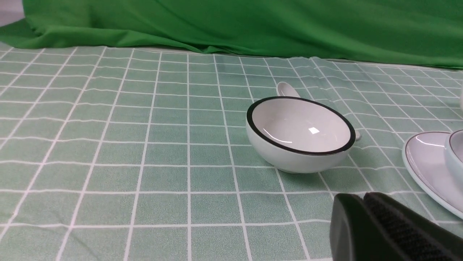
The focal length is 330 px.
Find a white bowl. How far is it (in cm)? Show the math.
Position in the image: (301, 134)
Edge pixels: (247, 134), (355, 134)
Apparent span = 355 - 247 = 108 px
True span ≈ 11.0 cm
Distance from the camera = focal length · true span / apparent span = 330 · 11.0 / 108 = 33.6 cm
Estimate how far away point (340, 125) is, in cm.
35.5
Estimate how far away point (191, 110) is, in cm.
43.9
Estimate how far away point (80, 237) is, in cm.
25.8
